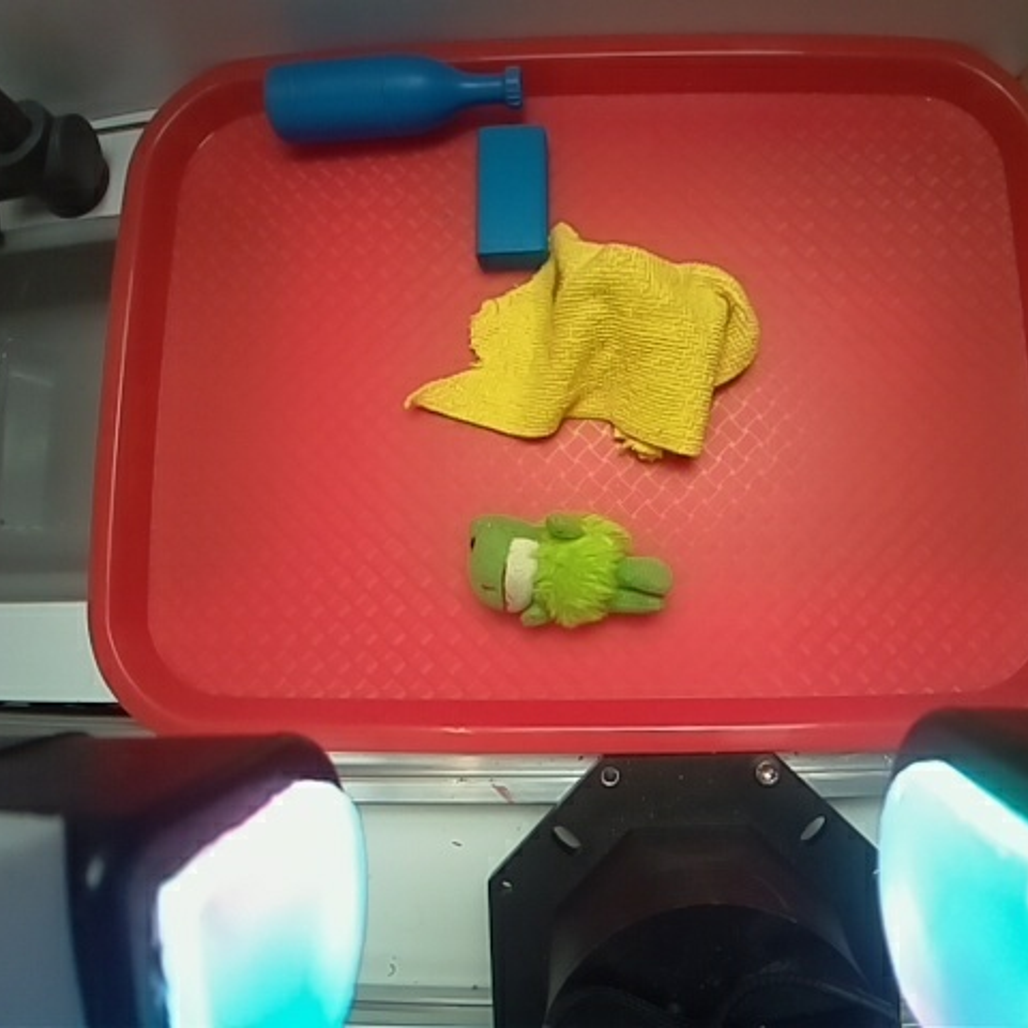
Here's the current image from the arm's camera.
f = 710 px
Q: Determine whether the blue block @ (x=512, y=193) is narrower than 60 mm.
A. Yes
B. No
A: A.
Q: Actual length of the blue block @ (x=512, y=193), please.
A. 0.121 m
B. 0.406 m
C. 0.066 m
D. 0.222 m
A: C.
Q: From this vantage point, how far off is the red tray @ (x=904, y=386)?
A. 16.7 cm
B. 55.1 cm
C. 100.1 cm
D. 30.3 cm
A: D.
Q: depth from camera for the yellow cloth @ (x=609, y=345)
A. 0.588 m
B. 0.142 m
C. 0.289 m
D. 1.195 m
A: C.
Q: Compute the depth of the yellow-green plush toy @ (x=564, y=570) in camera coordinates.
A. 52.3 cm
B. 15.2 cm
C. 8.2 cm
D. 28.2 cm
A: D.
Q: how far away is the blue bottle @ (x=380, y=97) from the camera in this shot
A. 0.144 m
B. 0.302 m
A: B.
